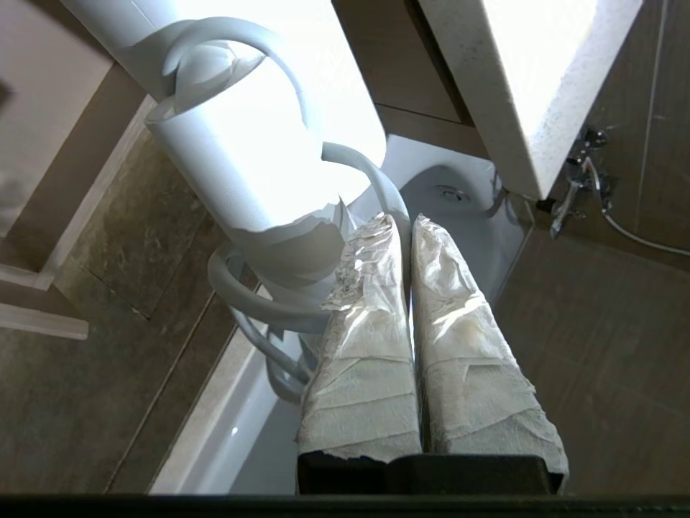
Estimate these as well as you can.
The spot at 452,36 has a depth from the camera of 11 inches.
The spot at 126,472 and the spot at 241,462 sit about 5 inches from each other.
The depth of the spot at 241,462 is 24 inches.
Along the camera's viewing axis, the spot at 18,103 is 22 inches out.
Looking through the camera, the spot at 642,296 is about 42 inches away.
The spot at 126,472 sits 22 inches from the camera.
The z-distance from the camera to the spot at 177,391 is 22 inches.
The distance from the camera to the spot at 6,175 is 23 inches.
